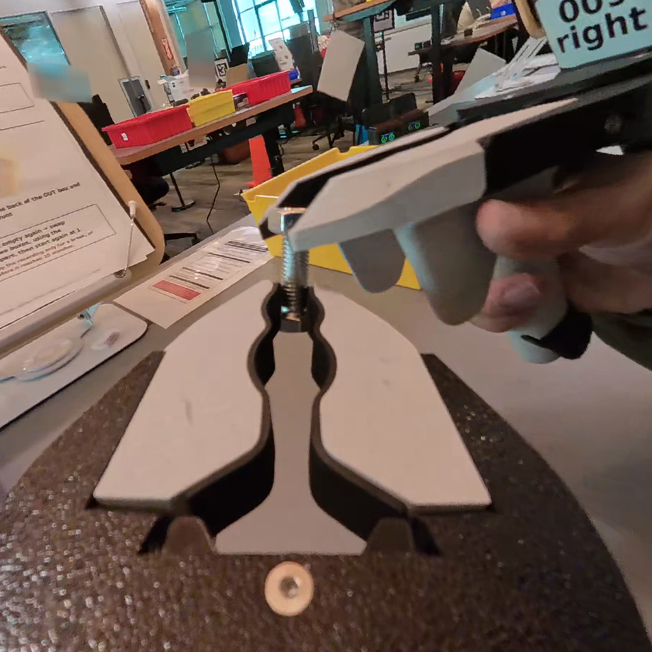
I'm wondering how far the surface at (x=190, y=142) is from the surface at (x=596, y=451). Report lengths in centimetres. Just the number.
199.5
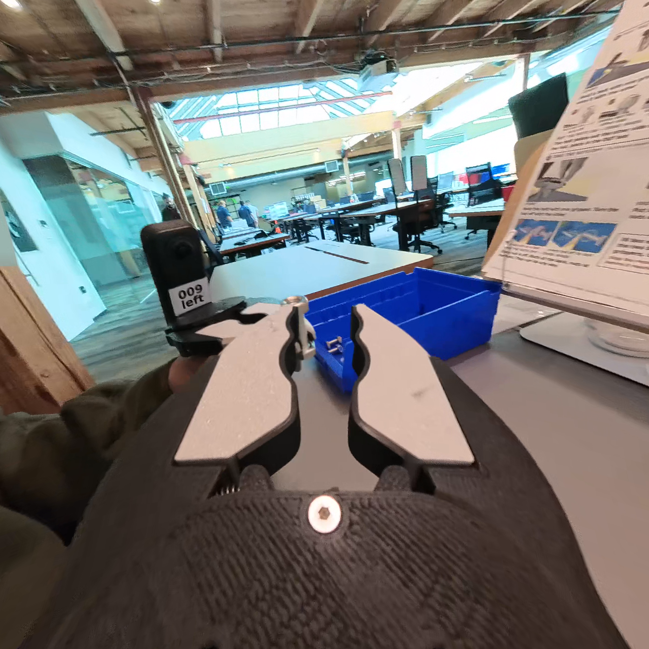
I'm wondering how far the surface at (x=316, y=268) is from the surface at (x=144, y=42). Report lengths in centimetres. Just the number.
490.3
